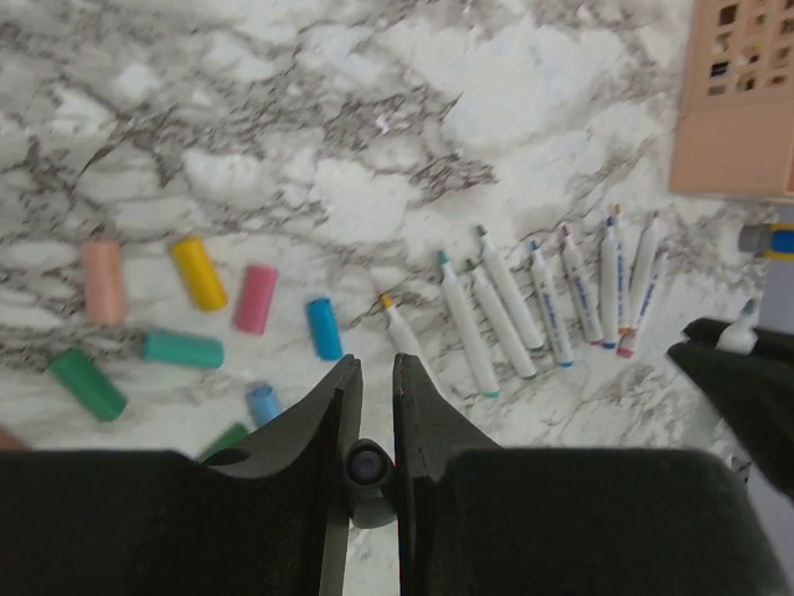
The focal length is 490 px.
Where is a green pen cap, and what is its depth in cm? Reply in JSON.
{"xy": [72, 366], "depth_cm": 17.7}
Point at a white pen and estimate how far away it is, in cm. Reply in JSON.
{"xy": [462, 311], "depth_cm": 29.4}
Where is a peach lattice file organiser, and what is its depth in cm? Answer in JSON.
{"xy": [735, 137], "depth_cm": 39.6}
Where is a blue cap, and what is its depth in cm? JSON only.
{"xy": [324, 325], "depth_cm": 23.9}
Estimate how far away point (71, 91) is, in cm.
16.9
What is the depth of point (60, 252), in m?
0.175
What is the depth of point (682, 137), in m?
0.428
